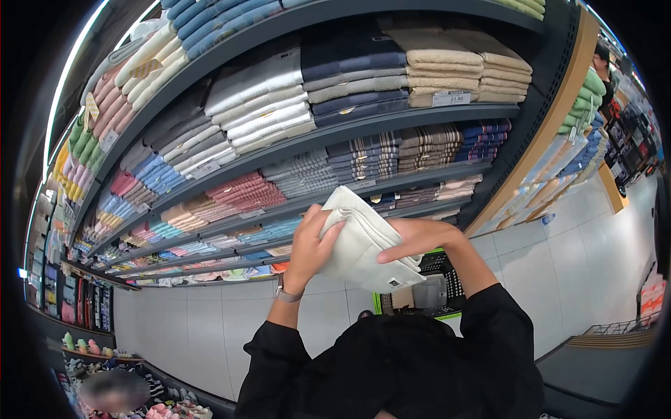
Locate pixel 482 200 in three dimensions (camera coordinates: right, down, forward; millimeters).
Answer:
(604, -104, 802)

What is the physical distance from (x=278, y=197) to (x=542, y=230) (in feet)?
7.108

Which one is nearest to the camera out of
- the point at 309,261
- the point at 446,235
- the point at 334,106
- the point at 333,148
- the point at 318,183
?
the point at 446,235

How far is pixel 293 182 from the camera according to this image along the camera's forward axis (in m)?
0.633

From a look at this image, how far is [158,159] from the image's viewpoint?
15.46 inches

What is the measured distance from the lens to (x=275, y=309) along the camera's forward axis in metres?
0.366

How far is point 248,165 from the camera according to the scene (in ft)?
1.649

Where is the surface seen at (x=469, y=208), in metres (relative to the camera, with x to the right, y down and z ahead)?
(0.620, -0.078, 0.946)

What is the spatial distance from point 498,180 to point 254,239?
1096mm

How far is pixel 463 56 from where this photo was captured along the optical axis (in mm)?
269

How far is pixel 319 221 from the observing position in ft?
1.110

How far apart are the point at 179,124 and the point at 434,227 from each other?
1.845 ft

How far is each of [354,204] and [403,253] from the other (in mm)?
113

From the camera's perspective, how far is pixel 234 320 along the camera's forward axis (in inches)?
64.82

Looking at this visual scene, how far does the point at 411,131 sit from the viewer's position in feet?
1.616

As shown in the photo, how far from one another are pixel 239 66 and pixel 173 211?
61.8 cm

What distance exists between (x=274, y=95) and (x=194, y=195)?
474 millimetres

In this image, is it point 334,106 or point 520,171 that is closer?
point 334,106

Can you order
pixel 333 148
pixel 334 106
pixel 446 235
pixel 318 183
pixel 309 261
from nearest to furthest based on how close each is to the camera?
pixel 446 235 → pixel 309 261 → pixel 334 106 → pixel 333 148 → pixel 318 183

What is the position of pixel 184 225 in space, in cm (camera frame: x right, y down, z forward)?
(-70.9, 0.8, 74.2)

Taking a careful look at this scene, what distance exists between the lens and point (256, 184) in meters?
0.571

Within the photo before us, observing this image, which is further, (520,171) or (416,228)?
(520,171)

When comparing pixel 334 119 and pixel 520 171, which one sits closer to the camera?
pixel 334 119
